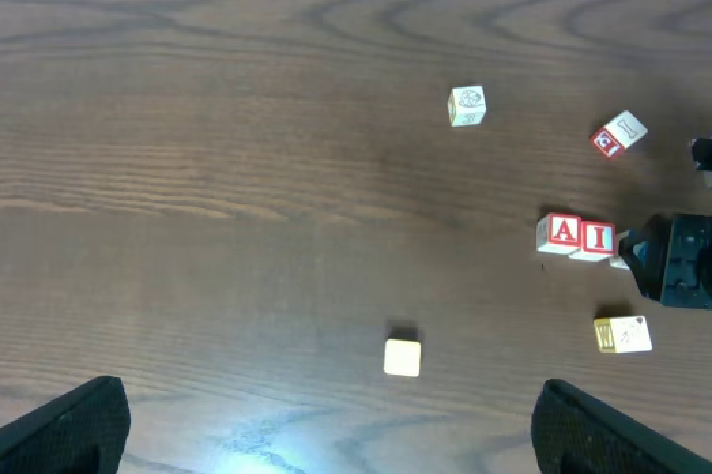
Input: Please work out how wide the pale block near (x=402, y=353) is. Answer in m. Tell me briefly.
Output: A gripper closing on the pale block near (x=402, y=353) needs an opening of about 0.031 m.
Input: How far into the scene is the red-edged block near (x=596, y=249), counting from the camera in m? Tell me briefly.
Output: The red-edged block near (x=596, y=249) is at a depth of 0.400 m.
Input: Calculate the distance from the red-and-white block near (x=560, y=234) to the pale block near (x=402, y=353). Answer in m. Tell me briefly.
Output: Straight-line distance, the red-and-white block near (x=560, y=234) to the pale block near (x=402, y=353): 0.182 m.
